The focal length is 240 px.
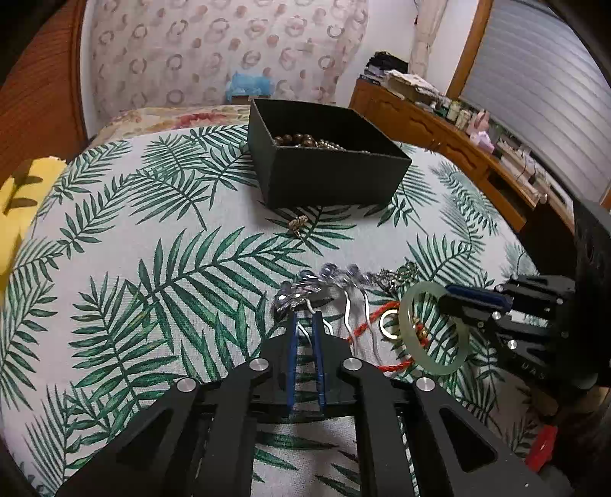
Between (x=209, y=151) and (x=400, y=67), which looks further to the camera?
(x=400, y=67)

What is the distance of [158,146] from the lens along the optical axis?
21.7cm

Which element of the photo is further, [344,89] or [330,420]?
[344,89]

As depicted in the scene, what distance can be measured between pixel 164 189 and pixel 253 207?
89 millimetres

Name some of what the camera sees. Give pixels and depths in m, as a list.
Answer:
- palm-leaf desk (134, 229): 0.147 m

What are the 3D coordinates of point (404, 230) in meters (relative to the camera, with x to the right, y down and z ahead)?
(0.096, -0.028, 0.211)

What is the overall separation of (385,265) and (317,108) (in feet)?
0.65

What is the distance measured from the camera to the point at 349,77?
169.0 centimetres

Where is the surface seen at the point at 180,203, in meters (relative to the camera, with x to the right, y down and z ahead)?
(-0.103, -0.046, 0.172)

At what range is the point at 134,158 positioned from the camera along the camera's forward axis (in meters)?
0.20

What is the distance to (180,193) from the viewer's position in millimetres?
179

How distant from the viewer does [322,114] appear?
0.800 ft

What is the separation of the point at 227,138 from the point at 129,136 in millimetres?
910

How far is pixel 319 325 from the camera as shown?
108 mm

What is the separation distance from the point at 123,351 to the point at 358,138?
29.8 centimetres

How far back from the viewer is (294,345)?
9.5 centimetres

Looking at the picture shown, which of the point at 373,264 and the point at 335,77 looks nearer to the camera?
the point at 373,264

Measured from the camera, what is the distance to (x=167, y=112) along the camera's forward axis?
0.92 meters
